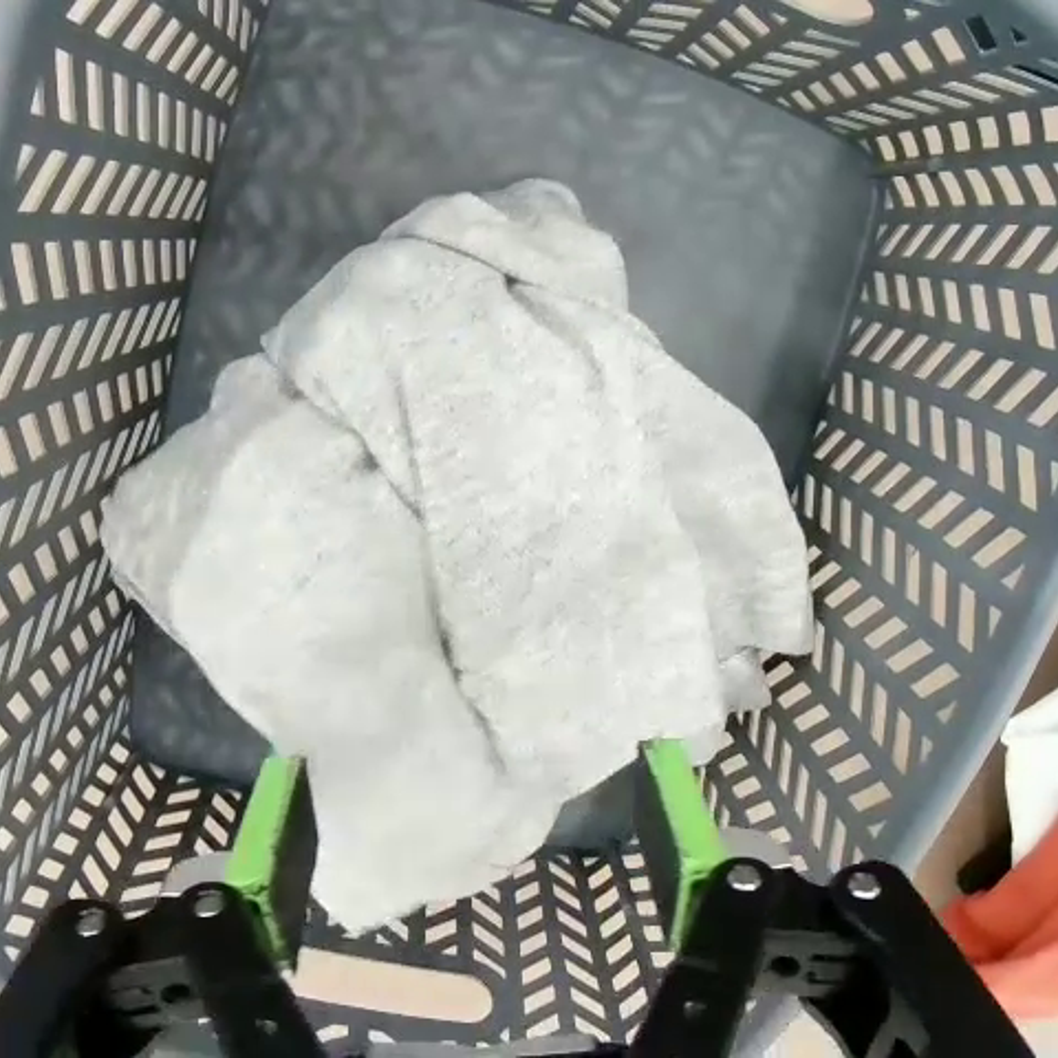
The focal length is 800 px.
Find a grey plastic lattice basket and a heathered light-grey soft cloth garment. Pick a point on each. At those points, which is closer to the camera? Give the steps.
Grey plastic lattice basket: at (891, 225), depth ≈ 21.3 cm
Heathered light-grey soft cloth garment: at (474, 552), depth ≈ 17.0 cm
Compare the depths: 17.0 < 21.3
Closer to the camera: heathered light-grey soft cloth garment
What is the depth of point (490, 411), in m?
0.165
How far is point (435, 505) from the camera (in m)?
0.167
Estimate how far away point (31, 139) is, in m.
0.111
